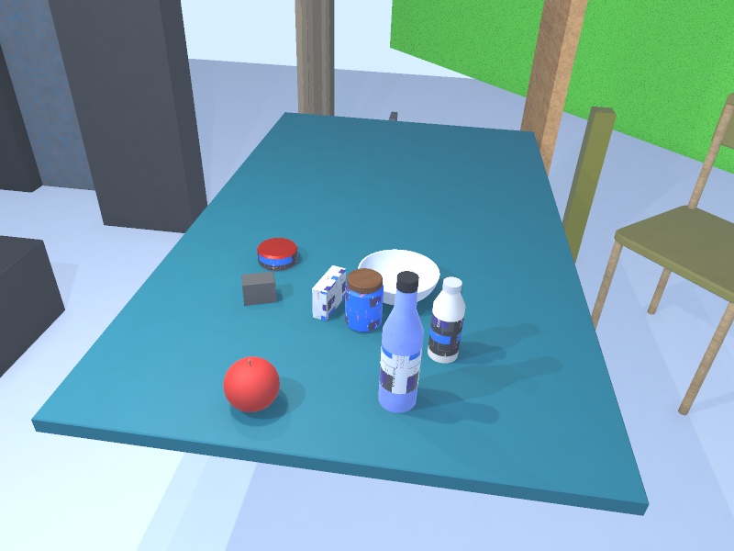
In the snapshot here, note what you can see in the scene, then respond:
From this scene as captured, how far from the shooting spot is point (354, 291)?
993 millimetres

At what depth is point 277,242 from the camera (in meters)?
1.226

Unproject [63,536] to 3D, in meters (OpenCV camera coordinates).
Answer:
(-0.739, 0.636, 1.398)

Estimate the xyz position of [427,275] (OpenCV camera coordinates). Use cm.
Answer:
(12.1, -0.1, 115.3)

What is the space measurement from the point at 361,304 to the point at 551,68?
4.535ft

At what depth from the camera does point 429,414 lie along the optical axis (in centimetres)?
88.0

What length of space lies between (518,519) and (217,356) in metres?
0.956

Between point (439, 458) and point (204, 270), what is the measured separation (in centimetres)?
64.0

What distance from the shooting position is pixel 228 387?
836 millimetres

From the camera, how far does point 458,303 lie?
92.1 centimetres

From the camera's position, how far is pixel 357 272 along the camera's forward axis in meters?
1.021

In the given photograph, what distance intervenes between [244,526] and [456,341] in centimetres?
84.0

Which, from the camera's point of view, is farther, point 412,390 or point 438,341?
point 438,341

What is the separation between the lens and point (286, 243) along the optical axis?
4.015ft

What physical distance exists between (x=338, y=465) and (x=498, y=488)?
22.4 cm

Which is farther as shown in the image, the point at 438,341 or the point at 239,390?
the point at 438,341

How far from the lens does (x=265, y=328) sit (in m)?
1.040

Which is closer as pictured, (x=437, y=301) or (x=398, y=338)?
(x=398, y=338)

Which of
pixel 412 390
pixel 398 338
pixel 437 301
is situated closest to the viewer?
pixel 398 338

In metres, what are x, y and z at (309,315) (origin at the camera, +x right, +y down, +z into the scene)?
(-0.108, 0.075, 1.076)

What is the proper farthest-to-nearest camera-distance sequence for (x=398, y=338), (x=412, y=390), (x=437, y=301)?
(x=437, y=301) > (x=412, y=390) > (x=398, y=338)

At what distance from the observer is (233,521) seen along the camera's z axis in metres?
1.448

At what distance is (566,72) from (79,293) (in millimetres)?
1947
